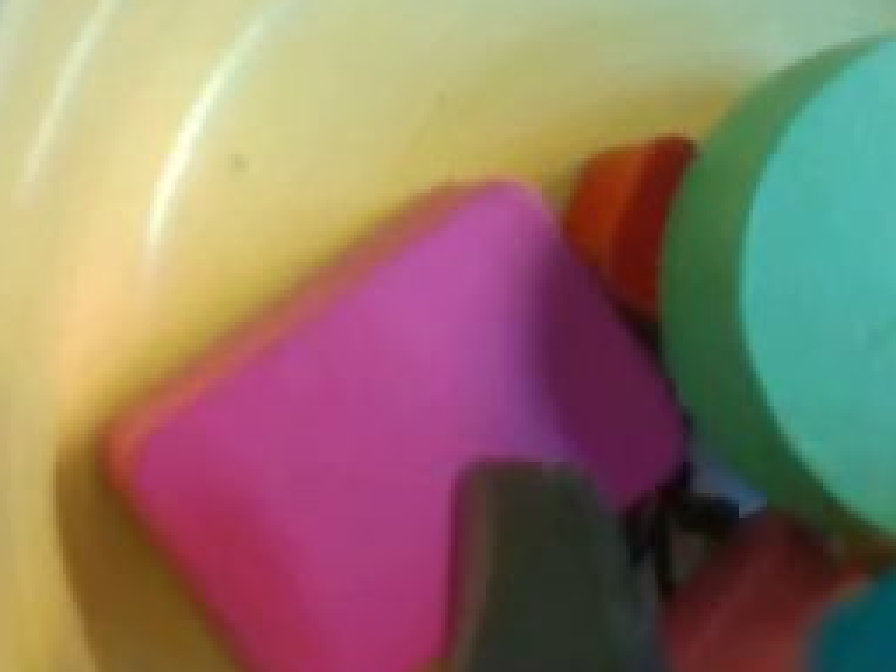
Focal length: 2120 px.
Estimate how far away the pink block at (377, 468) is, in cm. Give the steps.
Real size: about 3.5 cm
Edge pixels: (196, 598), (612, 300)
Apparent size = sqrt((612 - 196)^2 + (598 - 300)^2) = 512 px
Distance from the camera = focal length * real size / apparent size = 2120 * 3.5 / 512 = 14.5 cm
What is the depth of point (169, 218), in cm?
15.1
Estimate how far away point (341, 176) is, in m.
0.154
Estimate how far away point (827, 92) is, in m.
0.137
